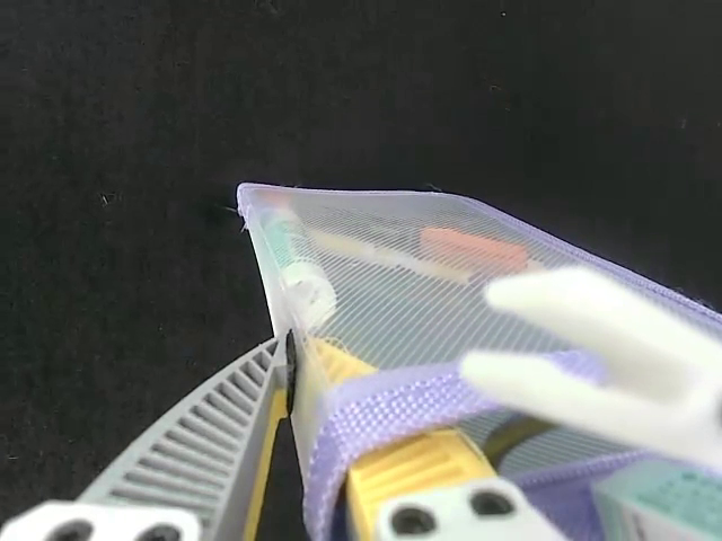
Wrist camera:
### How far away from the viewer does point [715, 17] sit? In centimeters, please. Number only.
29.6

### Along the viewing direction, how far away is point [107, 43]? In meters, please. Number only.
0.246

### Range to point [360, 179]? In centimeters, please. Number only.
26.9

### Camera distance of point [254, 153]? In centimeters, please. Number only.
25.9

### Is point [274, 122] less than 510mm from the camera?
Yes

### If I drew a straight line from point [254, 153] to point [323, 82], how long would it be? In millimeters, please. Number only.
51

